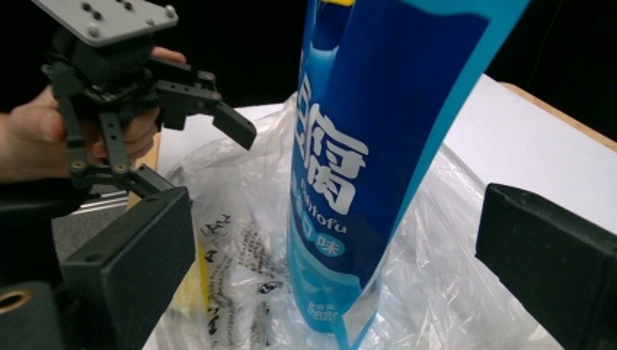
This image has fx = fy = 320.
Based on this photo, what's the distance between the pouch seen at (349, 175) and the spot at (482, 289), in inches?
It comes to 6.4 in.
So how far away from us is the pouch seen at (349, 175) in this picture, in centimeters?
I'd say 11.4 cm.
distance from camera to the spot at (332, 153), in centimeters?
Roughly 11.4 cm.
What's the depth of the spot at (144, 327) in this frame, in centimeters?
Looks like 6.6 cm.
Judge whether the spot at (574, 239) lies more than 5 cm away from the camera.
Yes.
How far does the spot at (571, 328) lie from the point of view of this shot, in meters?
Looks like 0.064 m.
